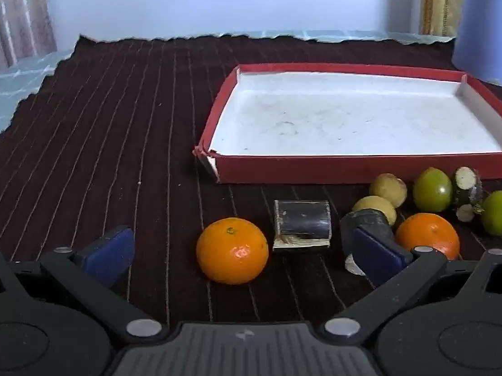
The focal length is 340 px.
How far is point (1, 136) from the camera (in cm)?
36.0
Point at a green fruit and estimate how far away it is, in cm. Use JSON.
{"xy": [432, 188], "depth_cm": 21.2}
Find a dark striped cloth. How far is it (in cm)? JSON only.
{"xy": [95, 153], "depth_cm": 31.9}
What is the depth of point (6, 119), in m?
0.416
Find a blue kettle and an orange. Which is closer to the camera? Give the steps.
Blue kettle: at (497, 43), depth ≈ 40.7 cm
Orange: at (230, 246), depth ≈ 18.1 cm
Comparison: 18.1 < 40.7
Answer: orange
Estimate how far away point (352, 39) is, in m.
0.586
